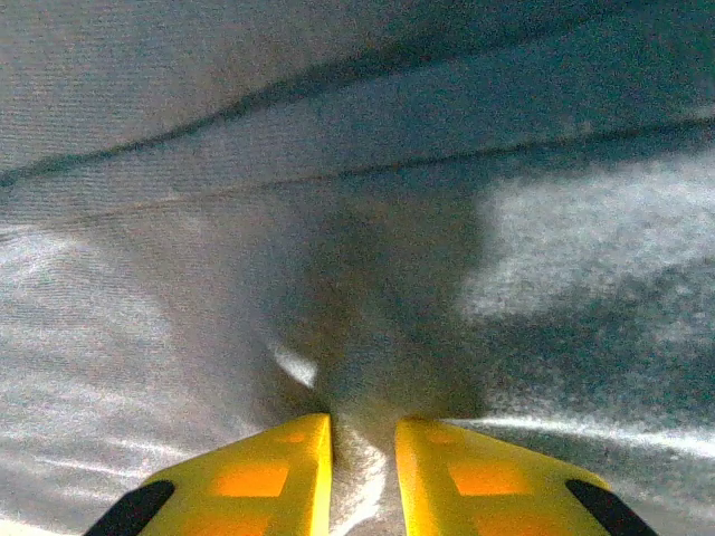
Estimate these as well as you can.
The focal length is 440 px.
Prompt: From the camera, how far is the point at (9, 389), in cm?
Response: Roughly 12.5 cm.

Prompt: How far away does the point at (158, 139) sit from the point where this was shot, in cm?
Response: I'd estimate 6.9 cm.

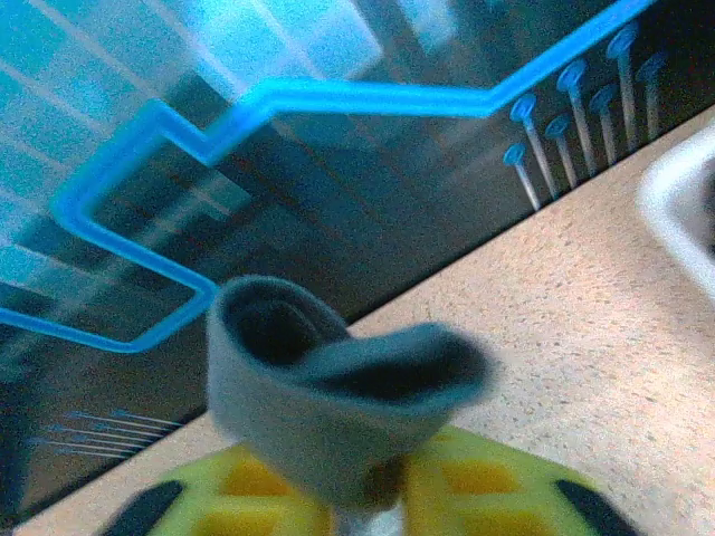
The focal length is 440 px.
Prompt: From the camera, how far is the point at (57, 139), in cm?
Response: Roughly 24.2 cm.

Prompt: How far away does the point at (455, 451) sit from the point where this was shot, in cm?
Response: I'd estimate 7.2 cm.

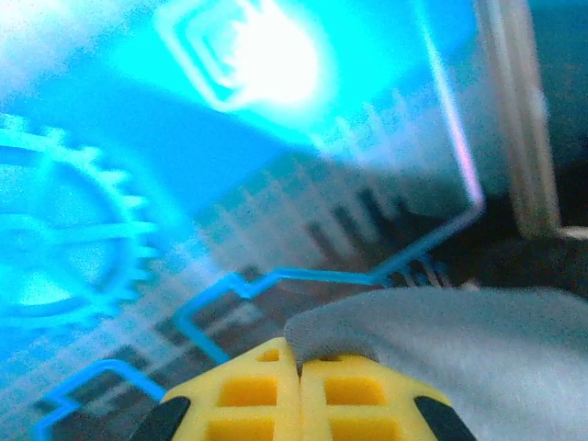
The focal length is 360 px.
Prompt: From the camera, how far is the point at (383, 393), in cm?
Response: Roughly 6.5 cm.

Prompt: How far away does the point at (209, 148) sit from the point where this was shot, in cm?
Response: I'd estimate 42.0 cm.

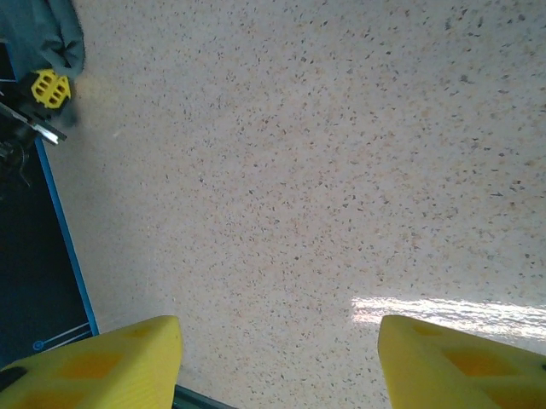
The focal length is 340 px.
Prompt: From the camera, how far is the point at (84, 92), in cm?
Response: Roughly 48.5 cm.

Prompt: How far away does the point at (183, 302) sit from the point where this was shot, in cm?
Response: I'd estimate 43.2 cm.

